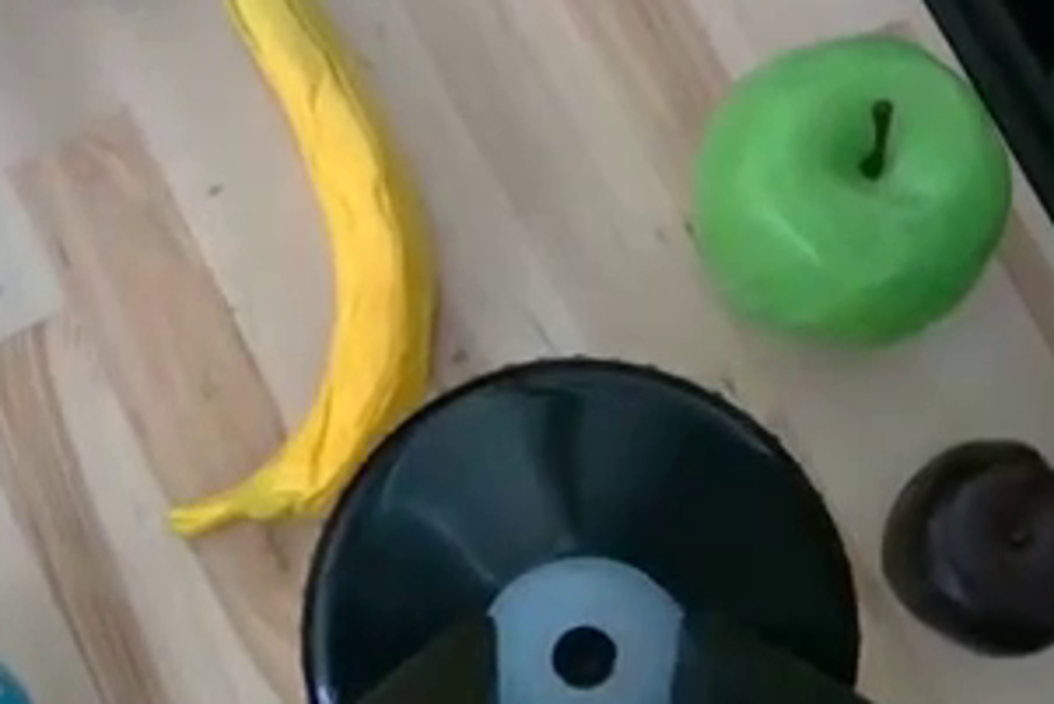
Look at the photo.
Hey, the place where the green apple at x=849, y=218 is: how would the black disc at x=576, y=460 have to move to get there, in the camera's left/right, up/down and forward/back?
7.6 centimetres right, 5.7 centimetres up and 13.9 centimetres forward
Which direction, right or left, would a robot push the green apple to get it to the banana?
left
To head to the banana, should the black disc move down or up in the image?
up
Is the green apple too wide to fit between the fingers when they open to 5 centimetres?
yes
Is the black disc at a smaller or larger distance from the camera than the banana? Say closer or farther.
closer
